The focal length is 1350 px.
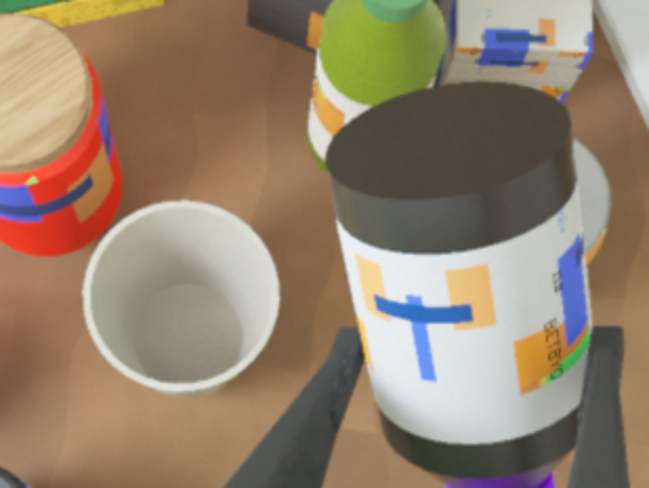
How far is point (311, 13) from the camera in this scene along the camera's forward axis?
0.710m

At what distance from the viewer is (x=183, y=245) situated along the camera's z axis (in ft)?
2.179

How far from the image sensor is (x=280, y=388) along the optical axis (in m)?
0.699

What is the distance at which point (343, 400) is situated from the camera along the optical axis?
1.149ft

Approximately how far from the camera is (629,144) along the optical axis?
2.458 feet

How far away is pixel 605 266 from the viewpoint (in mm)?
729

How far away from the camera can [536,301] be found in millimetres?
328

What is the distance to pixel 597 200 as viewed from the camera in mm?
631
